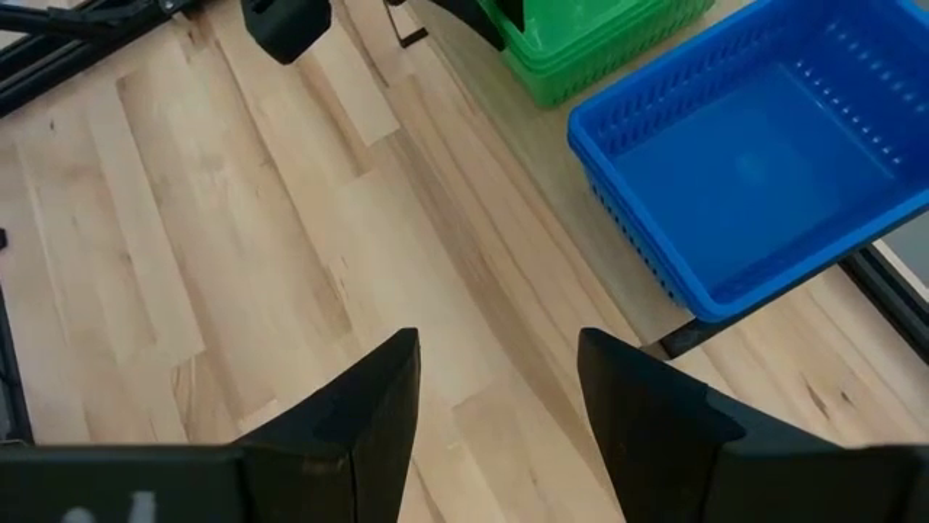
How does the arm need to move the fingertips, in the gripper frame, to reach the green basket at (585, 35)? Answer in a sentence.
That's 5.3 cm right, 8.1 cm up and 17.2 cm forward.
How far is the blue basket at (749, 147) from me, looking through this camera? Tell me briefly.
Around 25.8 cm.
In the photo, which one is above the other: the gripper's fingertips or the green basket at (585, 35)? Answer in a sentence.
In the photo, the green basket at (585, 35) is above the gripper's fingertips.
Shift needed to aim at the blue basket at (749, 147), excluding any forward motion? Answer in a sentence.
Correction is 14.8 cm right and 2.6 cm up.
